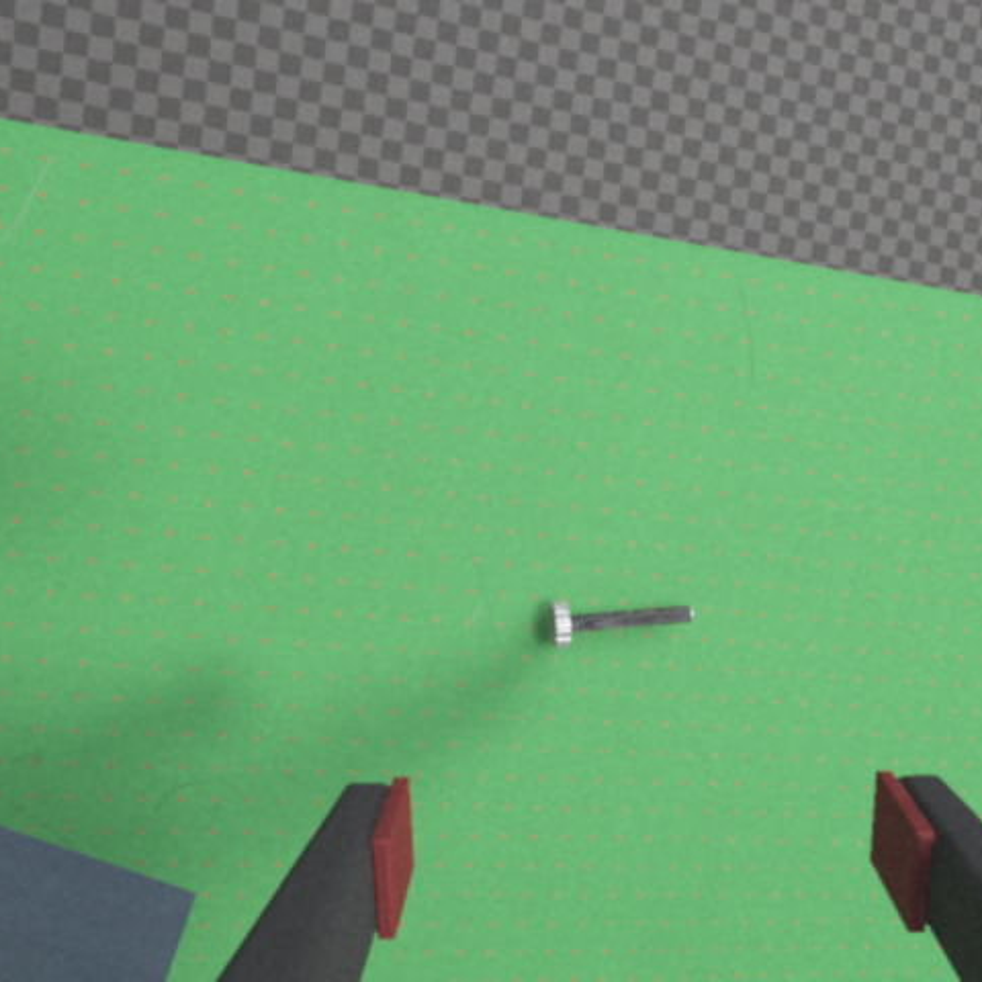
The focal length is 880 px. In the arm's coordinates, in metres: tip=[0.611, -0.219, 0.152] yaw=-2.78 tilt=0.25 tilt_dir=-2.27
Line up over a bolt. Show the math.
Bolt: pixel (608, 620)
Spot straight below the gripper: (522, 634)
Error right in the picture ≈ 0.021 m
Error up in the picture ≈ 0.005 m
Picture right, in the arm's axes = (cos(yaw), sin(yaw)) = (cos(-2.78), sin(-2.78)) = (-0.935, -0.354)
Picture up, in the arm's axes = (-sin(yaw), cos(yaw)) = (0.354, -0.935)
Move = error right × picture right + error up × picture up = 0.021 × (-0.935, -0.354) + 0.005 × (0.354, -0.935) = (-0.018, -0.012) m
New position = tip + move = (0.611, -0.219) + (-0.018, -0.012) = (0.593, -0.231) m
Length of the move = √((-0.018)² + (-0.012)²) = 0.022 m
Lined up before moving (within 0.02 m)? 0.022 ≥ 0.02, so no
